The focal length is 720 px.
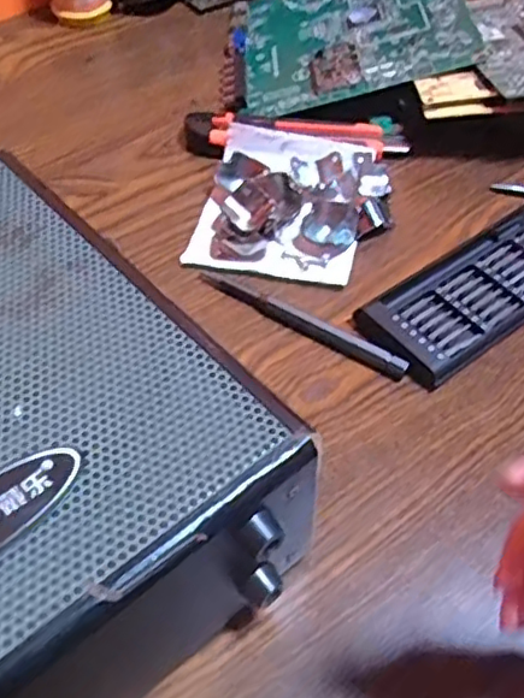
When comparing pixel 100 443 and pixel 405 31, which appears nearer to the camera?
pixel 100 443

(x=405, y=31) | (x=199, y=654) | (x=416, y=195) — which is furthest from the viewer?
(x=405, y=31)

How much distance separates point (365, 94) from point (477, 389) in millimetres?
246

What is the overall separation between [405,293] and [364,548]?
0.156 metres

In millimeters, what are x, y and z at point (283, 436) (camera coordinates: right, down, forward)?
(8, 31, 254)

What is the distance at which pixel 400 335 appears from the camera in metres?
0.392

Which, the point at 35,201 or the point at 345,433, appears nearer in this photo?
the point at 35,201

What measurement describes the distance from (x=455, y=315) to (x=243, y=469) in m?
0.205

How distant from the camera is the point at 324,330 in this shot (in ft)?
1.307

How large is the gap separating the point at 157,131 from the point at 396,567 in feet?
1.191

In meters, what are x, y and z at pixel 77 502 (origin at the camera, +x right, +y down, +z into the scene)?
(-0.061, 0.051, 0.240)

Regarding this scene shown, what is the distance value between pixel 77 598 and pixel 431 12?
1.653 feet

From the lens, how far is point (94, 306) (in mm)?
296

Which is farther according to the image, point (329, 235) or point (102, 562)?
point (329, 235)

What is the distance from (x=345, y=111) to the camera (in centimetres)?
52.6

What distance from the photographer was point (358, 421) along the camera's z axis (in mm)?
380

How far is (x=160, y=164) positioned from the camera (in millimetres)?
508

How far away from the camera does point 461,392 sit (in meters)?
0.383

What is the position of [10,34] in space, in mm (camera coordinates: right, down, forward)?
(-213, -266, 613)

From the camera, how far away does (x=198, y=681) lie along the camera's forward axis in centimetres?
29.3

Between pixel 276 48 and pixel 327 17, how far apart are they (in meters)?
0.052

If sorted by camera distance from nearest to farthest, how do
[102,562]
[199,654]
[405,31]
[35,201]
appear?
[102,562] → [199,654] → [35,201] → [405,31]

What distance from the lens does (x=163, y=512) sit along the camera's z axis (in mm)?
237
